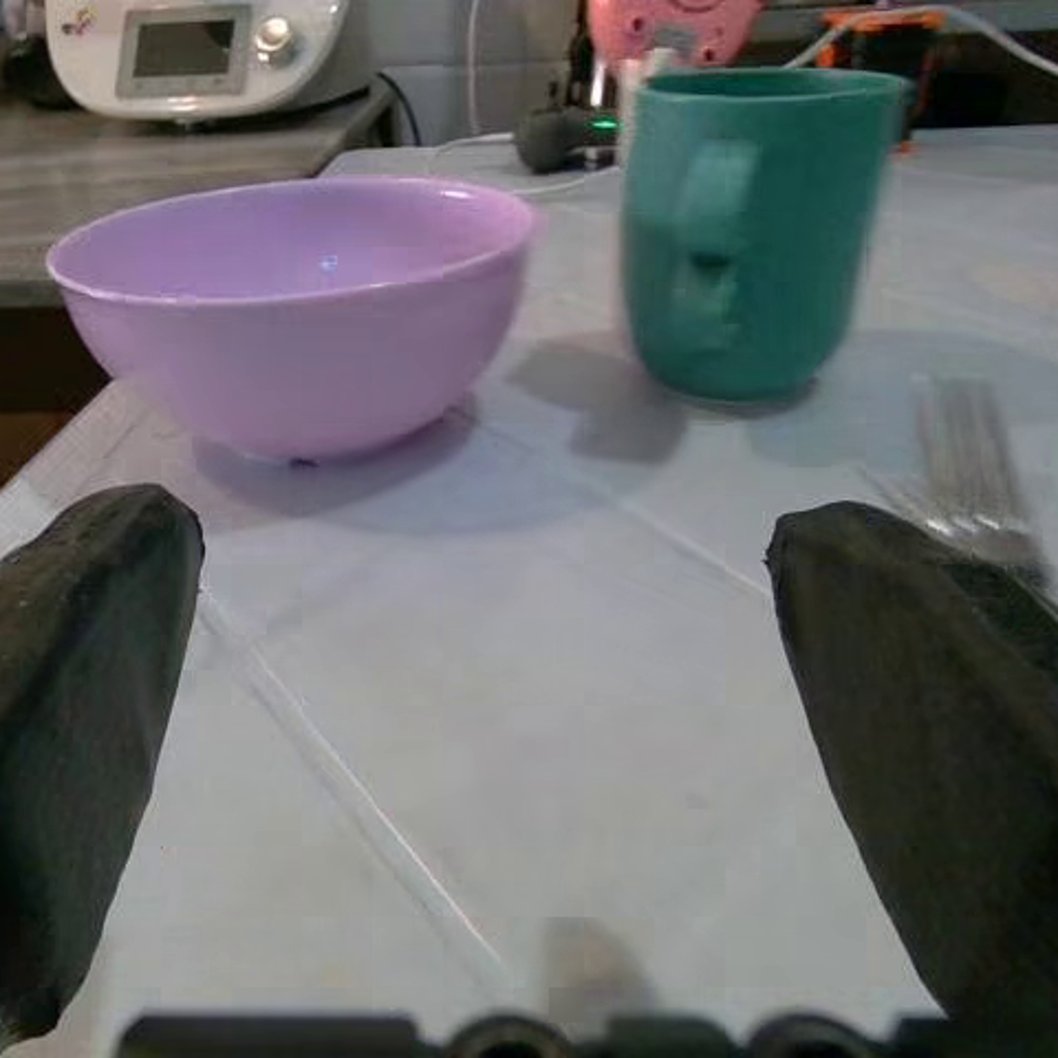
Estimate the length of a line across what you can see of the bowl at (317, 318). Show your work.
Actual size ~ 12.2 cm
Endpoints: (84, 339), (517, 301)
Size in the image = sqrt((517 - 84)**2 + (339 - 301)**2) = 435 px
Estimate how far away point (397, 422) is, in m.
0.257
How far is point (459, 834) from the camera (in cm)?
15.6
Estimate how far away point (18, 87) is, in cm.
99.2
